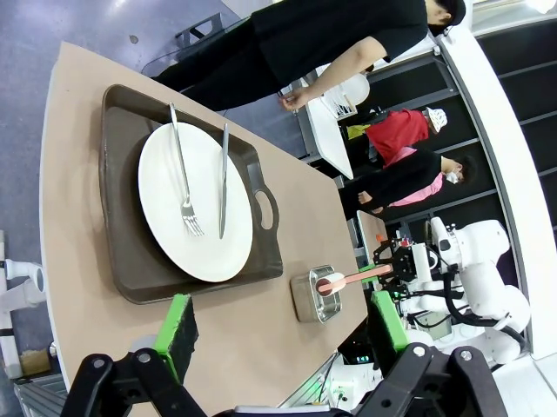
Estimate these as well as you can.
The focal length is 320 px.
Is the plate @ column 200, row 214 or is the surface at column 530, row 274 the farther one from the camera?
The farther one is the surface at column 530, row 274.
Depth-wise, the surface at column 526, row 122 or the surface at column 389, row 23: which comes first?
Looks like the surface at column 389, row 23.
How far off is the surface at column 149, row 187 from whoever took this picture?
Estimated at 38.9 cm.
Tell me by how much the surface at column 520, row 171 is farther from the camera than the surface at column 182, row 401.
About 316.4 cm further away.
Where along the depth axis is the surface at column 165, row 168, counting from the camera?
That's 43.2 cm.
